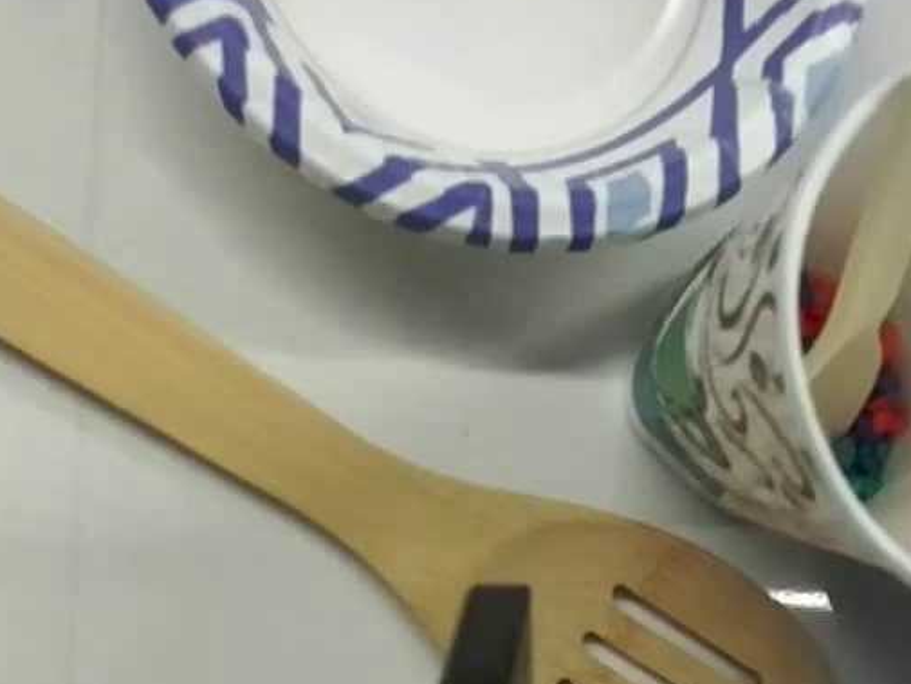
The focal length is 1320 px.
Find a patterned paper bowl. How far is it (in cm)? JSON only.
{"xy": [527, 42], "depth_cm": 28.1}
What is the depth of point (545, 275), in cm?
28.4
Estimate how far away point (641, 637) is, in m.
0.29
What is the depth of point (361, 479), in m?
0.27
